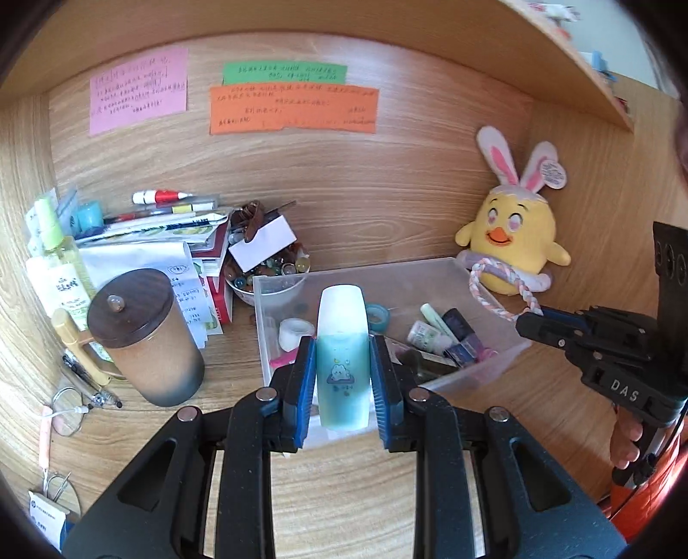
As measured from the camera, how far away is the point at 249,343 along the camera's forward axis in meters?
0.287

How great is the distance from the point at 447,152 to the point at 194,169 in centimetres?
36.3

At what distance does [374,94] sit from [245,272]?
27.6cm

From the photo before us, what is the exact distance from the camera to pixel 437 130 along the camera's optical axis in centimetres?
33.0

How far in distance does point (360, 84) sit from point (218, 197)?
23.2 centimetres

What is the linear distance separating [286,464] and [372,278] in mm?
220

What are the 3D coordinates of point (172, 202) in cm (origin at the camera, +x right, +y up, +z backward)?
(-20.4, 9.1, -25.8)

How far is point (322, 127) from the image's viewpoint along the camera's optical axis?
29.1 centimetres

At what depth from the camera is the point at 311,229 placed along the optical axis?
1.217 ft

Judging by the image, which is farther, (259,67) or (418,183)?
(418,183)

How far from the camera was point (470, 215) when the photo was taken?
44.4cm

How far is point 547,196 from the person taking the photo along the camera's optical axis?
35.1 cm

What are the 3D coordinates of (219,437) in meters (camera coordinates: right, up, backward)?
(-0.039, -0.049, -0.064)

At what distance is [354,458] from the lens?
0.194m

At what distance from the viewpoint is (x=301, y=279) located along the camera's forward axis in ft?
0.919

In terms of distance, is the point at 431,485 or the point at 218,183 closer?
the point at 431,485

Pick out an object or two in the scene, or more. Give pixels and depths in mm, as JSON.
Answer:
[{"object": "teal bottle", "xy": [343, 365], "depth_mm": 113}]

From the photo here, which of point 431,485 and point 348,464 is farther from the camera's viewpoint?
point 348,464
